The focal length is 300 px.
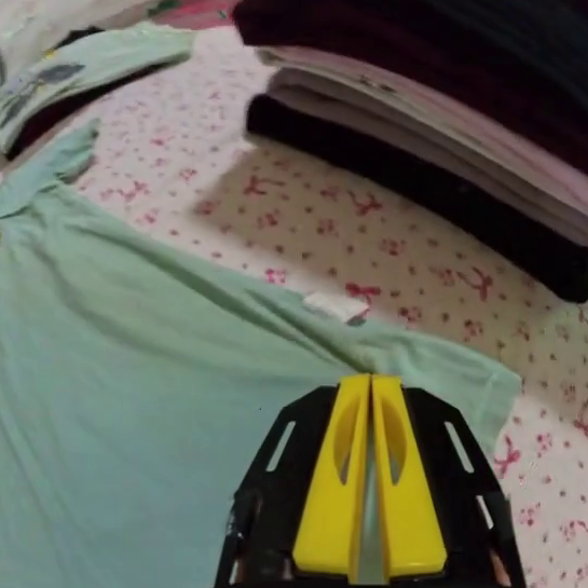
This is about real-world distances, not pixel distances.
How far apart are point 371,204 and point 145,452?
26.0 centimetres

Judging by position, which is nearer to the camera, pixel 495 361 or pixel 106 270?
pixel 495 361

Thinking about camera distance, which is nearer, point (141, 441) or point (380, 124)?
point (141, 441)

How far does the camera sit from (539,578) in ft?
0.316

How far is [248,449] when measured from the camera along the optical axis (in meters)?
0.164

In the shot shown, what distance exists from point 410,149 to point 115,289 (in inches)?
10.12

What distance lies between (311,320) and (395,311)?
0.063 meters

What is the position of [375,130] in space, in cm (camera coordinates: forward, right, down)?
(24.1, 6.1, -14.3)

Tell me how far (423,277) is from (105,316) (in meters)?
0.247

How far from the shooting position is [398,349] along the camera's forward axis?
18.9 cm

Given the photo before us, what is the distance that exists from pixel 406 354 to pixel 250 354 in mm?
102

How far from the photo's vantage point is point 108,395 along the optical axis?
7.28 inches

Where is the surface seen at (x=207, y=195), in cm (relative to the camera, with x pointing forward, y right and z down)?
(27.6, -8.0, -9.1)

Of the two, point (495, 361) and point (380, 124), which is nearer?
point (495, 361)

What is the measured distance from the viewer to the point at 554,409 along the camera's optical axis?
16.4 cm

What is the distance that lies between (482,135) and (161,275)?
0.830ft

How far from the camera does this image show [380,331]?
19.5 cm

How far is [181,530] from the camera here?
0.458 ft

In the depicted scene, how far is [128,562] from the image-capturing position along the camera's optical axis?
129 millimetres

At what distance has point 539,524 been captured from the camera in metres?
0.120

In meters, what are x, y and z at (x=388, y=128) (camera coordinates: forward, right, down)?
(0.233, 0.070, -0.142)
